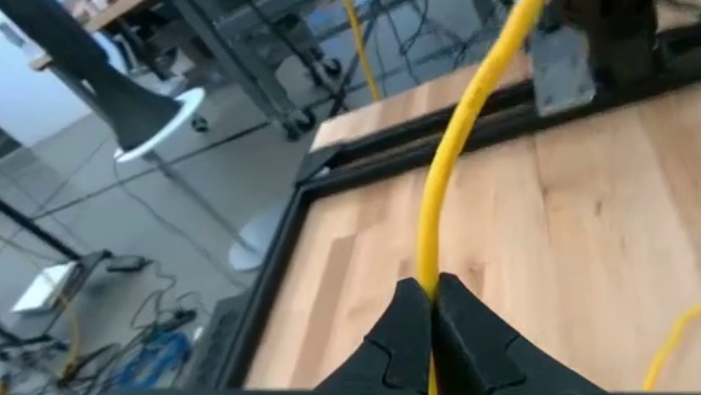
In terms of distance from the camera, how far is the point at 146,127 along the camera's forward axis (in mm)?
1648

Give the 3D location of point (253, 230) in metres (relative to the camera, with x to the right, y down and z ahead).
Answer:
(-0.431, 0.152, 2.105)

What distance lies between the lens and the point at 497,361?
0.204 ft

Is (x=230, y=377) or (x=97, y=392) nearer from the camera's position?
(x=230, y=377)

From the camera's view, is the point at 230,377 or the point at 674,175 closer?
the point at 674,175

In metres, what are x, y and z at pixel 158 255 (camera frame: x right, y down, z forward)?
(-1.010, 0.307, 2.506)

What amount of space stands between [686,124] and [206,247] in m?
2.184

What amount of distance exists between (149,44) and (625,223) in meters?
3.566

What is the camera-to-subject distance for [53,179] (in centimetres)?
451.8

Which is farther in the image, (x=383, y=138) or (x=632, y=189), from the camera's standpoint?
(x=383, y=138)

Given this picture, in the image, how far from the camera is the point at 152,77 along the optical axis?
3.450 metres

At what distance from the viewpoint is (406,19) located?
2.496 metres

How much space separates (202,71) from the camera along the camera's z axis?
316.6 cm

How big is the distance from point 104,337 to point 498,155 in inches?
89.10

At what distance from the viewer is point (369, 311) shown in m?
0.388

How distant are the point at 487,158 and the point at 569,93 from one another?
0.095m

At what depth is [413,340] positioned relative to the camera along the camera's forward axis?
0.070 meters

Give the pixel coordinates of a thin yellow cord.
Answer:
(444, 155)
